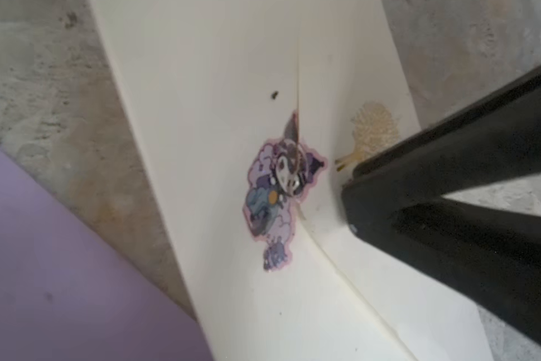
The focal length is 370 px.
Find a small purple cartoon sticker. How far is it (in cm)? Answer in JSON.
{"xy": [283, 172], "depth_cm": 10.9}
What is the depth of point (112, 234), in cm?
9.6
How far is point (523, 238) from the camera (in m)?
0.09
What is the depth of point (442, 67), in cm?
13.3
